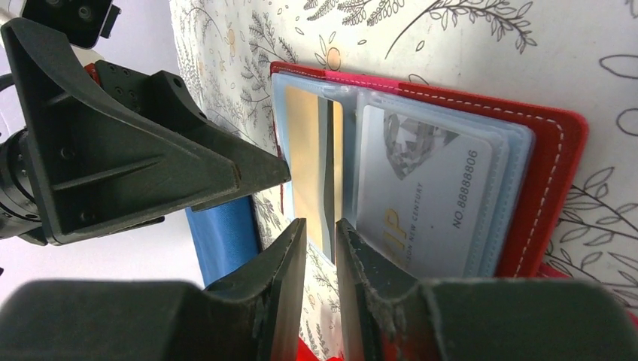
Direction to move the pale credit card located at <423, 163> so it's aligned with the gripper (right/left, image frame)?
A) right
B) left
B
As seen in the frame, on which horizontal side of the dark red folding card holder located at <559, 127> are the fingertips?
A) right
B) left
B
